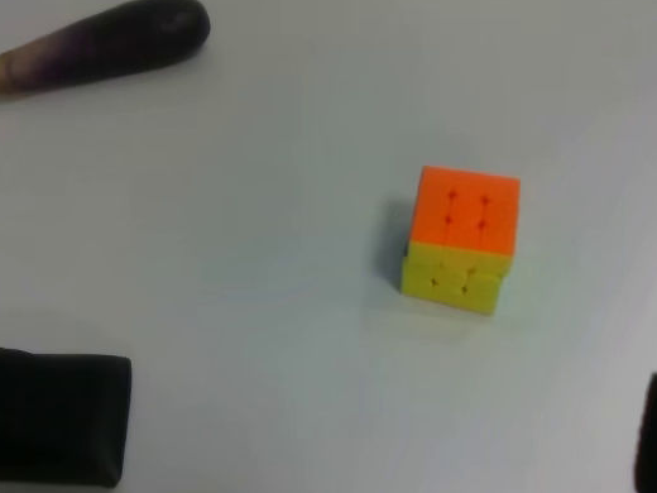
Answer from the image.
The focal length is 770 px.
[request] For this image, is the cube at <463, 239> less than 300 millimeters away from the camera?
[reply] no
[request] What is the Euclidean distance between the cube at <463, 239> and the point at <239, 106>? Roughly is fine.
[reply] 206 millimeters
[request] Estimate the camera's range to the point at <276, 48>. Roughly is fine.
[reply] 553 millimeters
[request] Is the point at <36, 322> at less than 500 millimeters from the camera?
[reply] yes
